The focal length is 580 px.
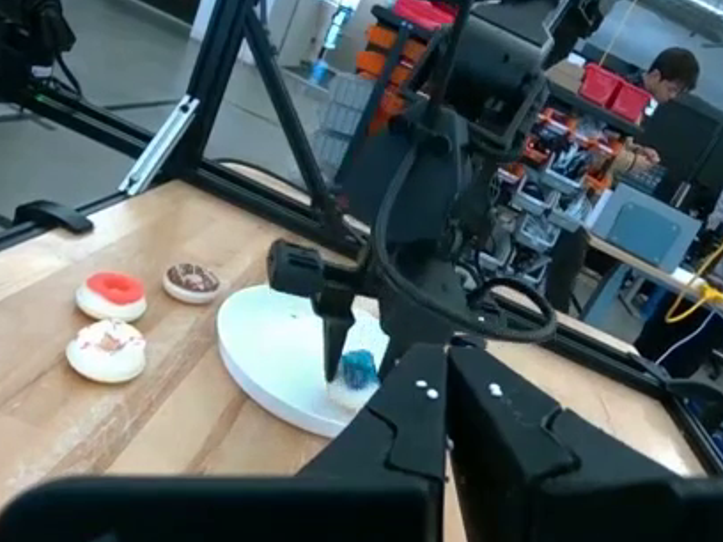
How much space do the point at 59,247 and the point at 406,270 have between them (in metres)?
0.32

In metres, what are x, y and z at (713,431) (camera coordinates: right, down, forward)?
(0.459, 0.209, 0.727)

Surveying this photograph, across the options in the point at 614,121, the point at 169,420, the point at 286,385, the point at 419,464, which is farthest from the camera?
the point at 614,121

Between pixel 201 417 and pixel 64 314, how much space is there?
0.432 feet

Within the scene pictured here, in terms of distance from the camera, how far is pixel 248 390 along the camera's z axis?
0.42 meters

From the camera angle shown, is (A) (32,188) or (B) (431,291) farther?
(A) (32,188)

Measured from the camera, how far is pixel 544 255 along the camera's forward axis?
220.6 cm

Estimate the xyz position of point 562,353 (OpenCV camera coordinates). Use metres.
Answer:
(0.268, 0.109, 0.752)

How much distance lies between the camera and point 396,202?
30.9 centimetres

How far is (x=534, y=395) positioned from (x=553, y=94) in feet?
7.27

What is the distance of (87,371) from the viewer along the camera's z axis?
37.4cm

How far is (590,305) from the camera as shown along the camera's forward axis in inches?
96.87

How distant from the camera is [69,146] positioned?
2.77 meters

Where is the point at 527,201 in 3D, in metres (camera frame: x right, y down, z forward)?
(0.631, -0.266, 2.148)

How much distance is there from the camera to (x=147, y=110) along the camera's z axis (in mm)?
3124

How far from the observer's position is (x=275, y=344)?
491mm

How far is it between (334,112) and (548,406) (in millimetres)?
2607

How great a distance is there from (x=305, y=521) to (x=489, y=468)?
0.143 ft

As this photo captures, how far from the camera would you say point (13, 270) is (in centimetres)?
44.5

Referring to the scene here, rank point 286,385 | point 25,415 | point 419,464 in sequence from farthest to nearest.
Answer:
point 286,385
point 25,415
point 419,464

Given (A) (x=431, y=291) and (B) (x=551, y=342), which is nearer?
(A) (x=431, y=291)

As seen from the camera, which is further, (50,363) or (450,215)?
(50,363)

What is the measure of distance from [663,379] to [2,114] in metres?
3.04
